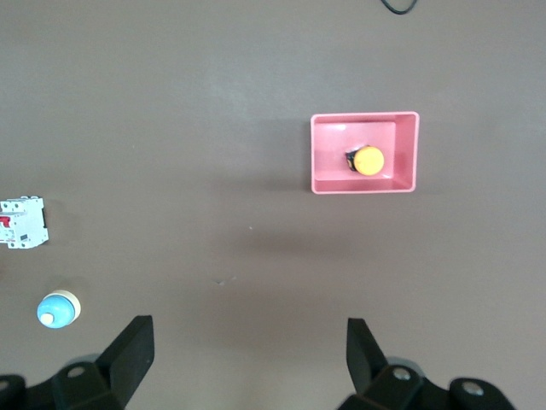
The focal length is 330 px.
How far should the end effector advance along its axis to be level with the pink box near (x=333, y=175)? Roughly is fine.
Looks like 37 centimeters.
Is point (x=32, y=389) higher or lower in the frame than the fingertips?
In the frame, point (x=32, y=389) appears lower than the fingertips.
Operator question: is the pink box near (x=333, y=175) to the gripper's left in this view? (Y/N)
N
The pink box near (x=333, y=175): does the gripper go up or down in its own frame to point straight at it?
Go up.
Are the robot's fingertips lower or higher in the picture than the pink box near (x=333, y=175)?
In the picture, the robot's fingertips appear lower than the pink box near (x=333, y=175).
